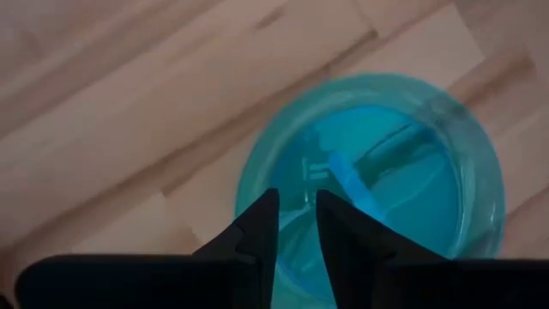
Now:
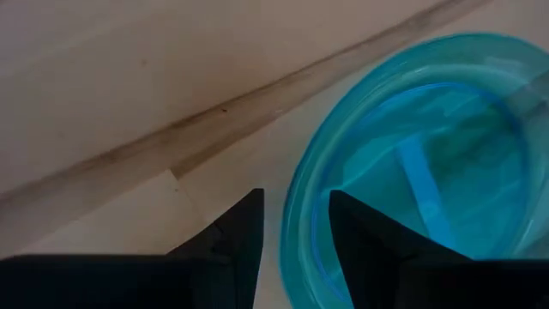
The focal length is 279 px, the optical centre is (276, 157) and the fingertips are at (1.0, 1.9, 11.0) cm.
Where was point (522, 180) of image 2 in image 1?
[447, 177]
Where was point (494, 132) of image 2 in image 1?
[415, 140]
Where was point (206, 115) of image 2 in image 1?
[180, 153]
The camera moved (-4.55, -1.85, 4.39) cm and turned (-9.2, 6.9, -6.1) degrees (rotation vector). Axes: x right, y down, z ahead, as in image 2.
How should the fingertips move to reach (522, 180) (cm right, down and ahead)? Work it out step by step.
Match in image 1: (447, 177)
Lens distortion: small
With the camera's turn undone = (447, 177) rotated by (9.2, -6.9, 6.1) degrees = (403, 147)
Disparity in x = 403 - 522 = -119 px
Pixels from centre = 403 - 276 = 127 px
Depth = (focal length · move right - pixels from centre · move ahead) / disparity = (279 · (-4.55) - 127 · 4.39) / (-119) = (-1269.45 - 557.53) / (-119) = -1826.98 / (-119) = 15.4 cm
Right of the camera ≈ 13.8 cm
Down from the camera ≈ 1.3 cm
Offset = (right, down, depth) - fingertips = (13.8, 1.3, 15.4) - (1.0, 1.9, 11.0) = (12.8, -0.6, 4.4) cm
Would the fingertips close on that exact spot? no
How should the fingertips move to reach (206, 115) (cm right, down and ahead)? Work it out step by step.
Match in image 1: (180, 153)
Lens distortion: small
With the camera's turn undone = (180, 153) rotated by (9.2, -6.9, 6.1) degrees = (142, 93)
Disparity in x = 142 - 206 = -64 px
Pixels from centre = 142 - 276 = -134 px
Depth = (focal length · move right - pixels from centre · move ahead) / disparity = (279 · (-4.55) - (-134) · 4.39) / (-64) = (-1269.45 - (-588.26)) / (-64) = -681.19 / (-64) = 10.6 cm
Right of the camera = (x - centre x) · depth / focal length = (206 - 276) · 10.6 / 279 = -2.7 cm
Down from the camera = (y - centre y) · depth / focal length = (115 - 157) · 10.6 / 279 = -1.6 cm
Offset = (right, down, depth) - fingertips = (-2.7, -1.6, 10.6) - (1.0, 1.9, 11.0) = (-3.7, -3.5, -0.4) cm
Would the fingertips close on that exact spot? no
